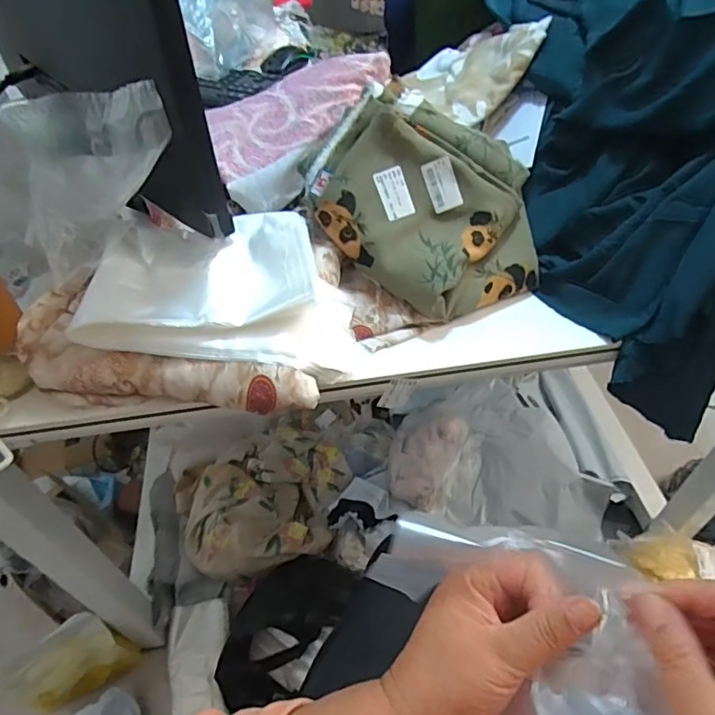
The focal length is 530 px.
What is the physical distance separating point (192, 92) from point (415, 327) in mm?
285

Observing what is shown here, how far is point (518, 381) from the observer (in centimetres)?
127.7

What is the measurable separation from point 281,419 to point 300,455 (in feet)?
0.38

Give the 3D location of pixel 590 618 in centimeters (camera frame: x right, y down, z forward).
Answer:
(11.7, 13.1, 26.7)

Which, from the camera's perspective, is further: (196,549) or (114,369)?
(196,549)

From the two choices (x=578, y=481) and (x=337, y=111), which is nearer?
(x=337, y=111)

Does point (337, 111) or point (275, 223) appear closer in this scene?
point (275, 223)

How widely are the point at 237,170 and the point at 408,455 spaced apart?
69.3cm

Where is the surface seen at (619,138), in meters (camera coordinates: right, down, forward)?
(0.274, -0.229, 0.556)

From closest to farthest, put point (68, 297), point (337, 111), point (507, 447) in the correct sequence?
point (68, 297)
point (337, 111)
point (507, 447)

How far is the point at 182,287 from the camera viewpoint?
1.583 ft

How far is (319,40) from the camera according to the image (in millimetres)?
2258

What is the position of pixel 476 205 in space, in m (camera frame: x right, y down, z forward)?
(0.122, -0.155, 0.543)

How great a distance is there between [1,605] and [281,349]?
105.7 cm

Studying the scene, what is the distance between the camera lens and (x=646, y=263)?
0.53 m

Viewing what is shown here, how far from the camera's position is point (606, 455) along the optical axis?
1116mm

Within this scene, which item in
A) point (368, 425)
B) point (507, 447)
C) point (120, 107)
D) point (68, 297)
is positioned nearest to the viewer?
point (120, 107)

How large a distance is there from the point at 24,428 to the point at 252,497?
0.62m

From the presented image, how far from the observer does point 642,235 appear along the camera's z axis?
0.53m

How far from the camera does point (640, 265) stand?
1.751 feet

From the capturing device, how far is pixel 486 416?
3.875 ft

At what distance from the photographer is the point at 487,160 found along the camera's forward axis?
549 mm

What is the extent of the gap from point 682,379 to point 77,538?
1.02 metres
